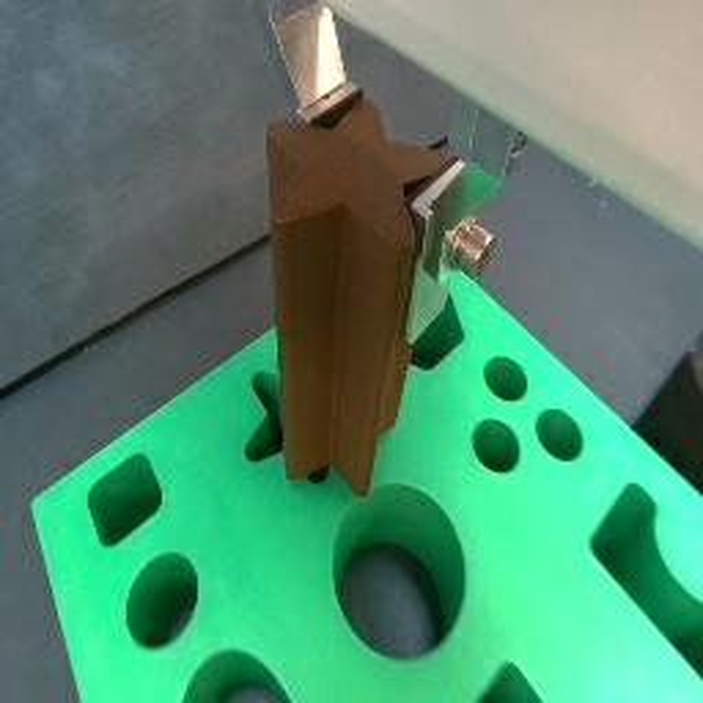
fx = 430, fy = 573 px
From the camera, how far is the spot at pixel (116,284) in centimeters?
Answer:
29.2
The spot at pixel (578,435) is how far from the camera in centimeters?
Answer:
20.4
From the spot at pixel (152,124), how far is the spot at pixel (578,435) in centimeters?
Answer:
30.1
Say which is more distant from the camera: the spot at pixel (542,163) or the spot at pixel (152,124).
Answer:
spot at pixel (542,163)
